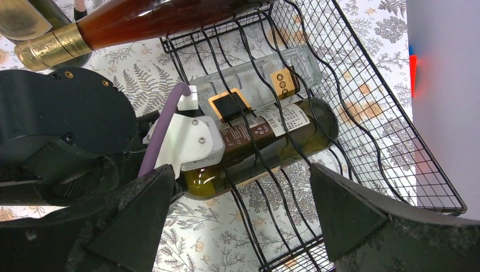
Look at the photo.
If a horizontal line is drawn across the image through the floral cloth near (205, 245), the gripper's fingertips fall above it.
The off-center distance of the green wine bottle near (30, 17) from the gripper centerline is 24.3 centimeters to the left.
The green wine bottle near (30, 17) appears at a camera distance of 27.9 centimeters.
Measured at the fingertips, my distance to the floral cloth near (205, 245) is 23.6 centimeters.
